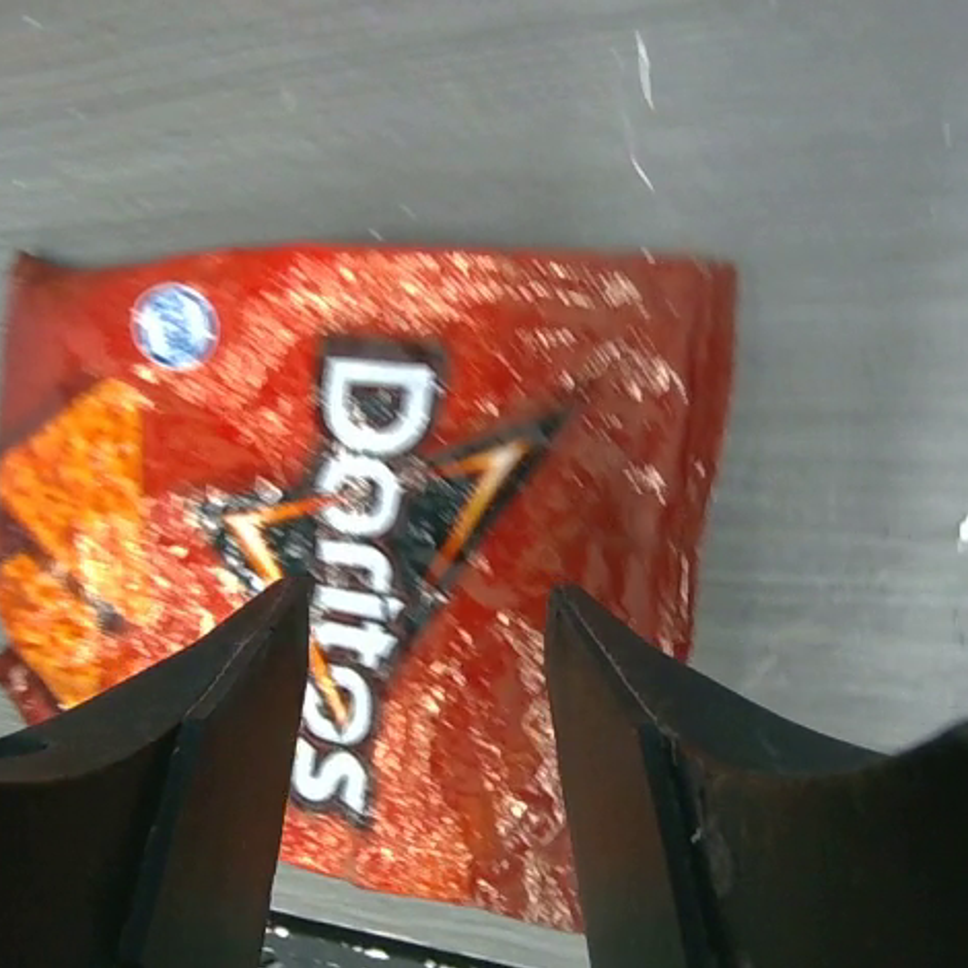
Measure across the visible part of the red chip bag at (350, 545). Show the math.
Actual size ≈ 16.8 cm
Endpoints: (321, 871), (377, 249)
Apparent size = √((377 − 321)² + (871 − 249)²) = 625 px
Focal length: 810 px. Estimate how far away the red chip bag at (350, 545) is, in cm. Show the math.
Depth = focal length × actual size ÷ apparent size = 810 × 16.8 ÷ 625 = 21.8 cm
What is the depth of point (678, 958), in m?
0.073
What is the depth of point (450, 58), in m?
0.225
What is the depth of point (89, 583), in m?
0.237
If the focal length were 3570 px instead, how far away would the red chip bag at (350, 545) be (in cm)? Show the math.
Depth = focal length × actual size ÷ apparent size = 3570 × 16.8 ÷ 625 = 96.0 cm
